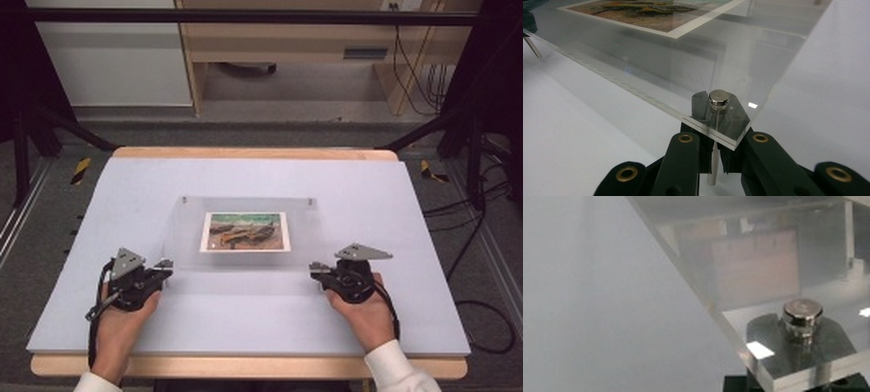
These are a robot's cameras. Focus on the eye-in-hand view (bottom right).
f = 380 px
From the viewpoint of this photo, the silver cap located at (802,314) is 3.1 inches away.
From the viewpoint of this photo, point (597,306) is 6.8 inches away.
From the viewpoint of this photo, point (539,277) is 7.3 inches away.
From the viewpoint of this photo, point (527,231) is 8.2 inches away.
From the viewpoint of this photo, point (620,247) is 8.0 inches away.
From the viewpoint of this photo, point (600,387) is 5.7 inches away.
